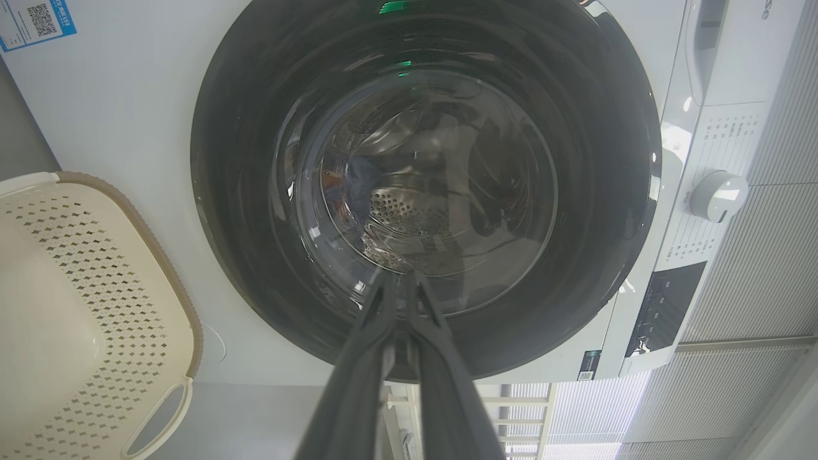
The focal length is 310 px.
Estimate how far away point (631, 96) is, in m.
0.29
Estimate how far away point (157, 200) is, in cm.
39.0
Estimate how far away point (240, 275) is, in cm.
38.9
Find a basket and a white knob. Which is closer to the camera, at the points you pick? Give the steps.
Basket: pixel (100, 328), depth ≈ 41.7 cm
White knob: pixel (719, 193), depth ≈ 33.0 cm
Depths: 33.0 < 41.7
Answer: white knob
